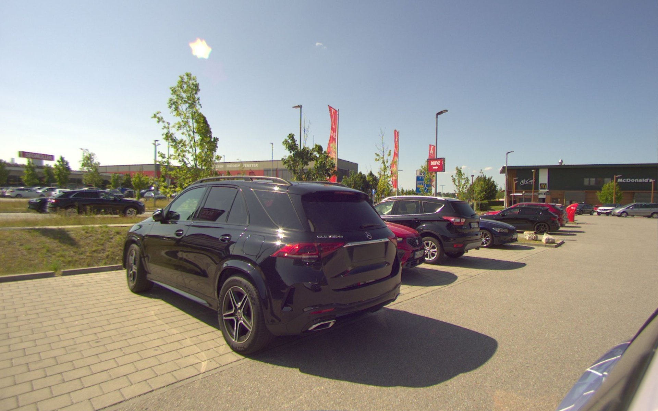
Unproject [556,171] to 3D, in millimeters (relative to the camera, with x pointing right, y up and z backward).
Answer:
(50644, 6407, -74467)

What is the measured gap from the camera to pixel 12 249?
10472mm

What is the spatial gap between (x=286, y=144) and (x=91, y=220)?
1035 cm

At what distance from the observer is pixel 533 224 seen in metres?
18.0

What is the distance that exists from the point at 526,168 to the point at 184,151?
82.3 metres

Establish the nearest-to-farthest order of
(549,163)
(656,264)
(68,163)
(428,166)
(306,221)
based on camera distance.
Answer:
(306,221)
(656,264)
(428,166)
(68,163)
(549,163)

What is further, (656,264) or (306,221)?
(656,264)

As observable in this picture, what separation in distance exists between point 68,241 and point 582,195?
86881 mm

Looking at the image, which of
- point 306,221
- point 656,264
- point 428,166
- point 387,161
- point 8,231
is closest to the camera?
point 306,221

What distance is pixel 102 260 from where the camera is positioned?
7.61 m

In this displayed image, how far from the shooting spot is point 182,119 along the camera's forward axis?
11.5 metres

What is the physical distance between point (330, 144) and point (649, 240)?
49.1 ft

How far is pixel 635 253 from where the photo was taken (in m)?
10.9

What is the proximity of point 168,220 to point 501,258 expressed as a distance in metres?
8.76

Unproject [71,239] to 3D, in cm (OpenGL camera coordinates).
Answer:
(-903, -129, -1211)

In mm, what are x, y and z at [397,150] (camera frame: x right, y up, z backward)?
(5182, 3550, -24379)

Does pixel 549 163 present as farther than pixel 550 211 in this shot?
Yes

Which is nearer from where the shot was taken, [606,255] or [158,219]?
[158,219]

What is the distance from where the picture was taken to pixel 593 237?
15860 mm

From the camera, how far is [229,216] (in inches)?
156

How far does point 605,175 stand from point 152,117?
87.4 metres

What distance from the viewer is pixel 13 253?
10259 millimetres

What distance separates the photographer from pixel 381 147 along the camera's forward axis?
21379 millimetres
